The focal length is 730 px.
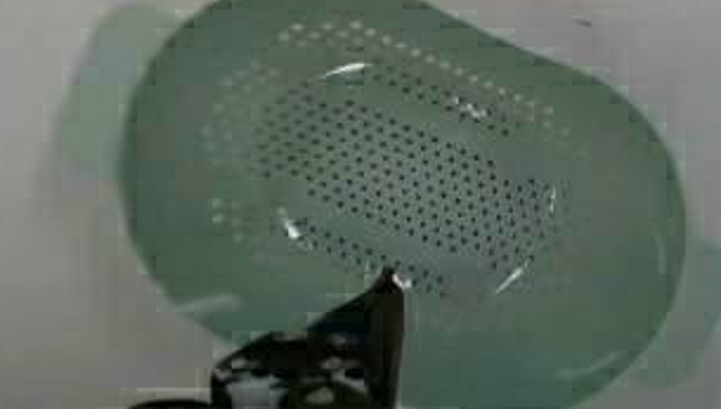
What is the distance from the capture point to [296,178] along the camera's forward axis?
25.4 cm

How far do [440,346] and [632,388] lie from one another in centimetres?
7.4

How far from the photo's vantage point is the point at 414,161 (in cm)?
25.0

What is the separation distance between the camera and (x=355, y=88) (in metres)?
0.250

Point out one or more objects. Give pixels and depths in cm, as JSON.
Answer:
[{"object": "strainer", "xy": [407, 180], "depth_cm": 25.1}]

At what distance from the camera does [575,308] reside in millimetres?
254

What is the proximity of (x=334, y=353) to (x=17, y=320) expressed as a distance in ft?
0.571

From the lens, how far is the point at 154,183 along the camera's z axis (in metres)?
0.255

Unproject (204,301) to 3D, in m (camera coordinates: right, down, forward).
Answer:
(-0.053, 0.033, 0.258)

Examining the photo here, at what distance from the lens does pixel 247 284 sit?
0.257 metres

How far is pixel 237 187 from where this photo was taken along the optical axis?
25.4cm

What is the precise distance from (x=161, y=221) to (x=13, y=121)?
57 mm

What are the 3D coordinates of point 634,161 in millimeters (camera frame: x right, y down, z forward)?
(94, -15, 245)

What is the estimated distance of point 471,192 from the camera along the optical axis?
0.824ft

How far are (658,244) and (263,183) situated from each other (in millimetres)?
139
